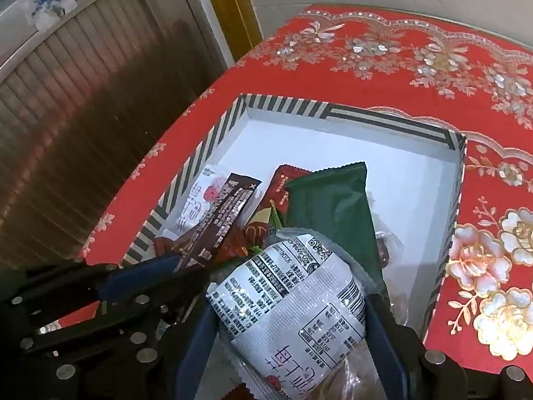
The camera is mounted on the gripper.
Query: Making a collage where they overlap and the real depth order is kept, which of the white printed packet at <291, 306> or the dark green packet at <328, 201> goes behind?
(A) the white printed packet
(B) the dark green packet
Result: (B)
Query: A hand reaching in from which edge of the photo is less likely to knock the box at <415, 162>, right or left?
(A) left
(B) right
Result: (A)
